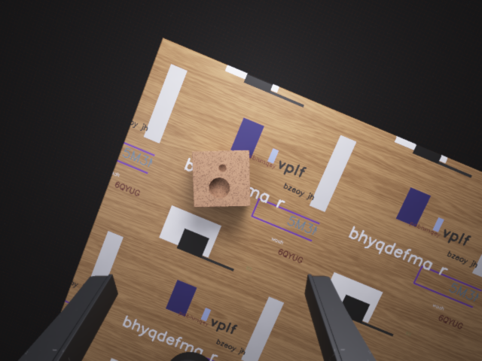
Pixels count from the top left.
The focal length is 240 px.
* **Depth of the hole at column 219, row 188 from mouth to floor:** 0.5 inches
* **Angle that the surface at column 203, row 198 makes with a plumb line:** 90 deg
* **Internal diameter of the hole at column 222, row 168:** 0.4 inches
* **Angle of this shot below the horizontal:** 86 deg
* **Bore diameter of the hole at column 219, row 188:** 1.2 inches
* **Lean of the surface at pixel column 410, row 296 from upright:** 90 deg
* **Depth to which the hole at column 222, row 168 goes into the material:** 0.2 inches
